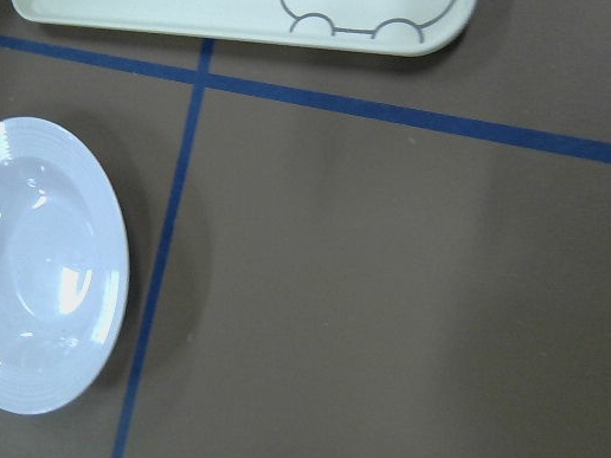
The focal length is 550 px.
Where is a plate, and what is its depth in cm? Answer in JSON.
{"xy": [27, 266], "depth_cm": 44.9}
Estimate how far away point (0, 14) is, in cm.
49.1
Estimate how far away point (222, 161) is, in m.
0.38
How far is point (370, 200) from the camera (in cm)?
32.7
